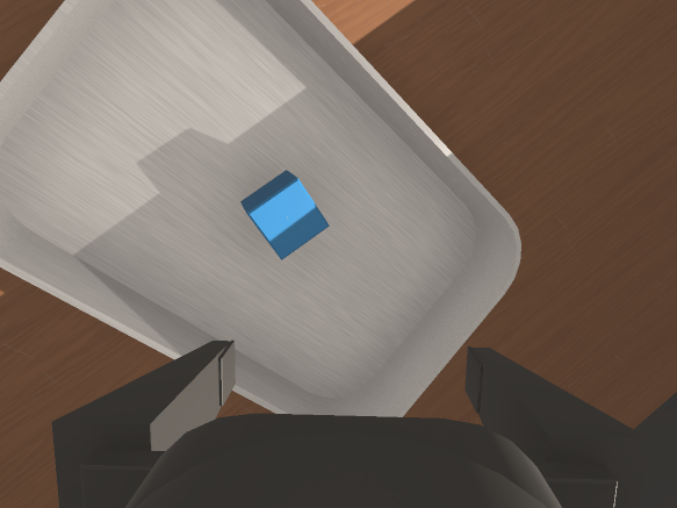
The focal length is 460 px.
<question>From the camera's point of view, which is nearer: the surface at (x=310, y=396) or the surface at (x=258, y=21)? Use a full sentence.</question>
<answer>Of the surface at (x=310, y=396) and the surface at (x=258, y=21), the camera is closer to the surface at (x=258, y=21).</answer>
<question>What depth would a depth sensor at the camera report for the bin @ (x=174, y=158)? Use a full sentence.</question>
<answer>Along the camera's viewing axis, the bin @ (x=174, y=158) is 10.7 inches out.</answer>
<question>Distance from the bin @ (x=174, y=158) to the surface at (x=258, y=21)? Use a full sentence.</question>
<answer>Between the surface at (x=258, y=21) and the bin @ (x=174, y=158), the distance is 3.7 inches.</answer>
